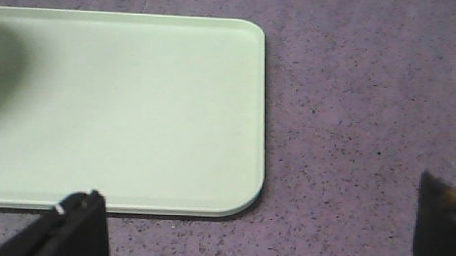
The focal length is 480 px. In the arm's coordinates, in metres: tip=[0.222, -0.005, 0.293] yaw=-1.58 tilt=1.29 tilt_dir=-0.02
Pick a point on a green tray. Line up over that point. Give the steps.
Green tray: at (125, 111)
Spot straight below the gripper: below the image
Gap right in the image ≈ -0.109 m
Gap up in the image ≈ 0.250 m
Image right, in the arm's axes = (cos(yaw), sin(yaw)) = (cos(-1.58), sin(-1.58)) = (-0.009, -1.000)
Image up, in the arm's axes = (-sin(yaw), cos(yaw)) = (1.000, -0.009)
Move = gap right × image right + gap up × image up = -0.109 × (-0.009, -1.000) + 0.250 × (1.000, -0.009) = (0.251, 0.107) m
Target = tip + move = (0.222, -0.005) + (0.251, 0.107) = (0.473, 0.102) m
Length of the move = √(0.251² + 0.107²) = 0.273 m
Lined up before moving (within 0.02 m)? 0.273 ≥ 0.02, so no
